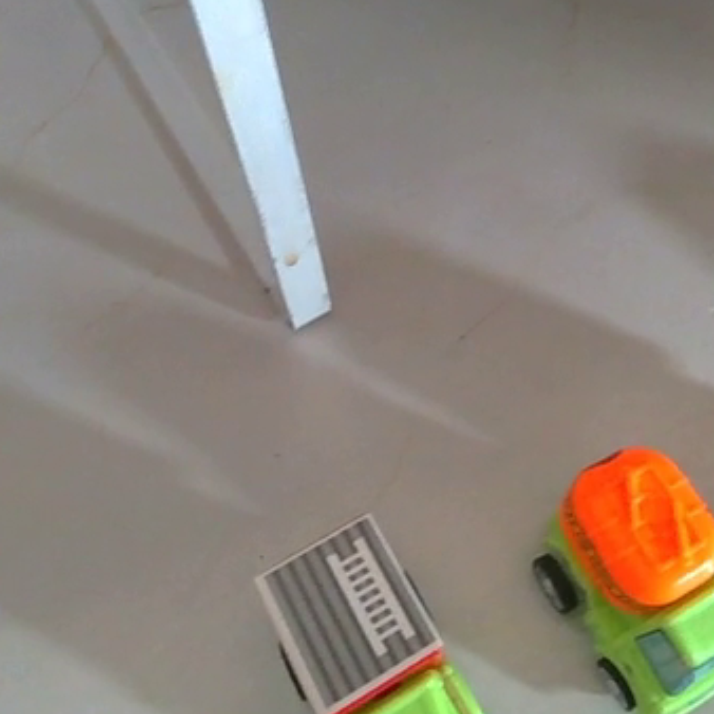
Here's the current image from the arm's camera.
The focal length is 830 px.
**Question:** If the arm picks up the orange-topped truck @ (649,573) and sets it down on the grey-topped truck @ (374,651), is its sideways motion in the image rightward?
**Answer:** no

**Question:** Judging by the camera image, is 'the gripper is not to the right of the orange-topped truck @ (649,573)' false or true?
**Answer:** true

